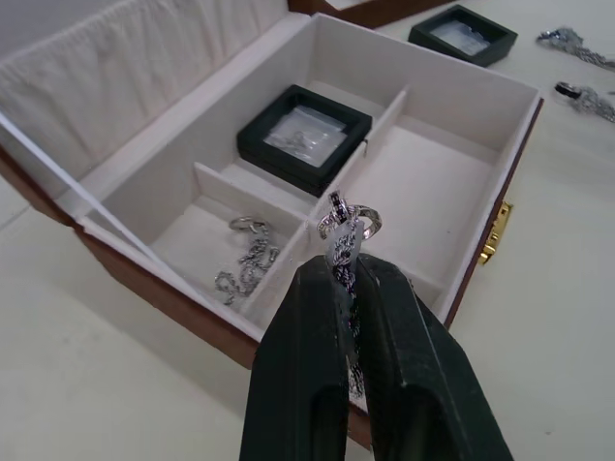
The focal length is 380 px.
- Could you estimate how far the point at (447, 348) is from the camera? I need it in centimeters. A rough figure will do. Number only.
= 7
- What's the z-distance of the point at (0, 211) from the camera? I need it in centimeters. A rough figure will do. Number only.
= 24
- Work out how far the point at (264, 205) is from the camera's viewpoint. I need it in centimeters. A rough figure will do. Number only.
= 21
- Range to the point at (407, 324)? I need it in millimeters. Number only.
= 68
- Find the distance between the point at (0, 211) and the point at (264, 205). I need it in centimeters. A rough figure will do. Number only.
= 17
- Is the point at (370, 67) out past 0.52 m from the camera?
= Nope.
